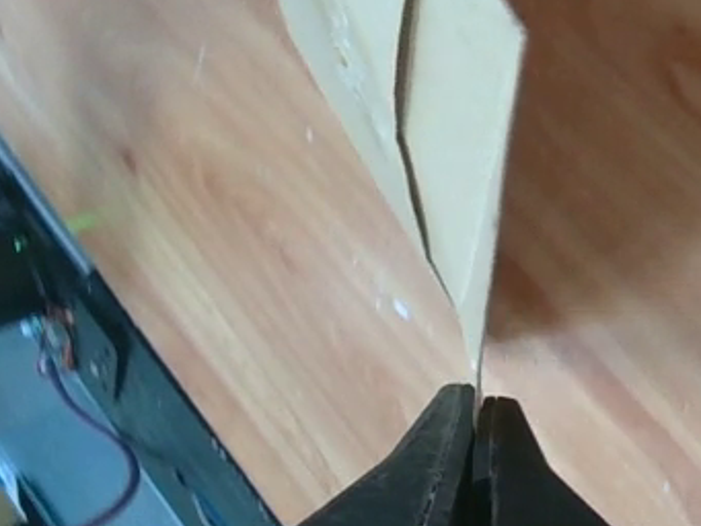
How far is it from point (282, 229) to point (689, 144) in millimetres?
196

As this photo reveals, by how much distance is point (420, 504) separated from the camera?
94 millimetres

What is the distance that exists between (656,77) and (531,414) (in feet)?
0.41

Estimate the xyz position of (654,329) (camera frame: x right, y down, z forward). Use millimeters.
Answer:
(82, 18, 229)

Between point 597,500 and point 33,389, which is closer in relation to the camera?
point 597,500

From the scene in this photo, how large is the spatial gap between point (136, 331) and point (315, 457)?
172 mm

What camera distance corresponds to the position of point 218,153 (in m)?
0.38

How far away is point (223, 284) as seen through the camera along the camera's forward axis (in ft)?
1.41

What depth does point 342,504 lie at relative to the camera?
0.318 ft

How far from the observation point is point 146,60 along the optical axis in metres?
0.41

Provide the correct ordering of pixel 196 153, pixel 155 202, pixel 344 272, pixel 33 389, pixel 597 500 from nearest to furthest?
pixel 597 500 → pixel 344 272 → pixel 196 153 → pixel 155 202 → pixel 33 389

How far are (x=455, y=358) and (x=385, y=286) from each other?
39 mm

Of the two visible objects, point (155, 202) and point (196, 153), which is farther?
point (155, 202)

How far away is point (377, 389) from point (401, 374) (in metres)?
0.02

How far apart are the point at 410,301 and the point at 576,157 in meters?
0.10

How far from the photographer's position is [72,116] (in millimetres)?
493

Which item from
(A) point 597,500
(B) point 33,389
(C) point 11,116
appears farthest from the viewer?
(B) point 33,389

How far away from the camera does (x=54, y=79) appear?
49.5 centimetres

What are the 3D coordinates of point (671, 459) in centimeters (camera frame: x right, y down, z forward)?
(9.2, 5.7, 24.1)

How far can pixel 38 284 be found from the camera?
0.59 metres

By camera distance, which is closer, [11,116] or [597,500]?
[597,500]

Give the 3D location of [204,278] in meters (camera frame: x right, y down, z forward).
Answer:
(-0.067, 0.008, 0.443)

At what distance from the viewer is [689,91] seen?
19.6cm
